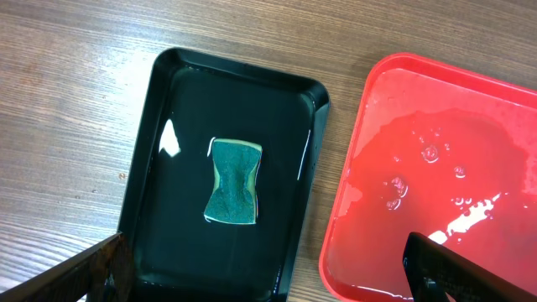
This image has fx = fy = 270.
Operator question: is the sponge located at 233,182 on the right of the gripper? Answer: no
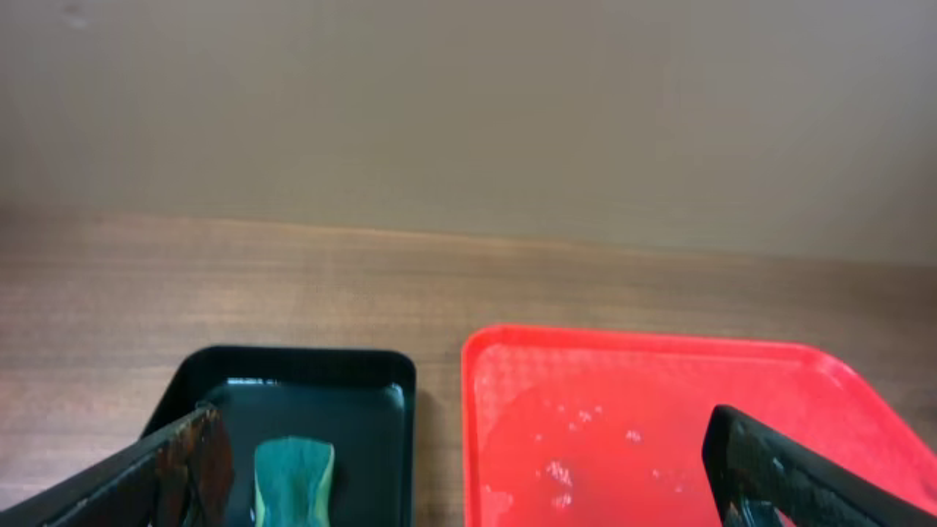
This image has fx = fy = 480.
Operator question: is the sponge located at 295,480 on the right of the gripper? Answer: no
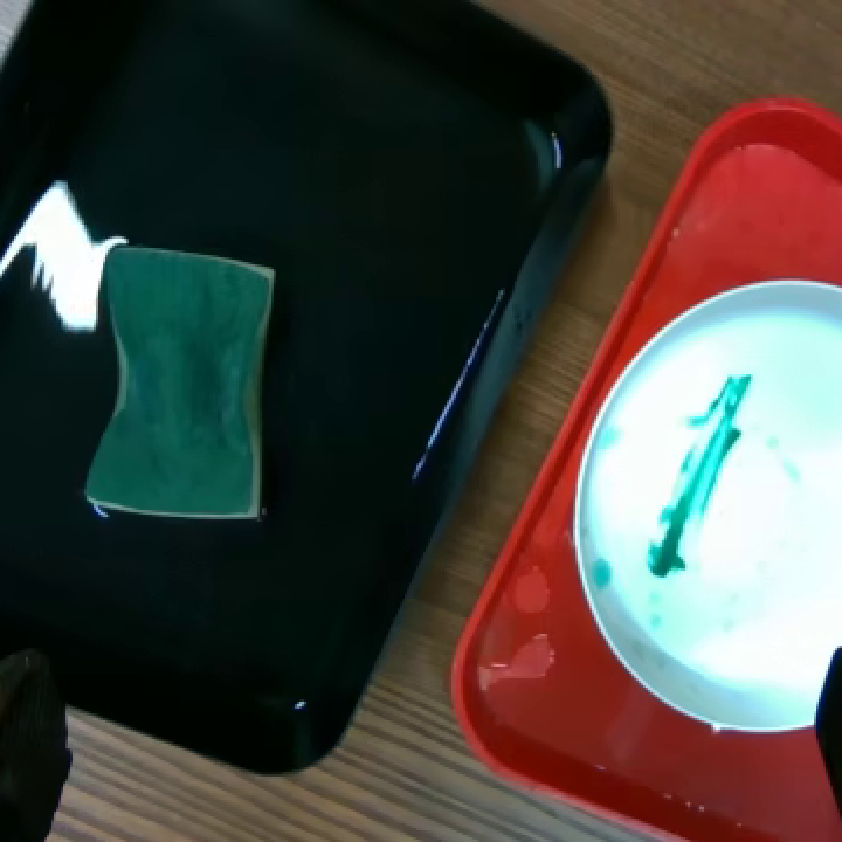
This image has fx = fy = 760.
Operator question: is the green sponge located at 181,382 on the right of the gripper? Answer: no
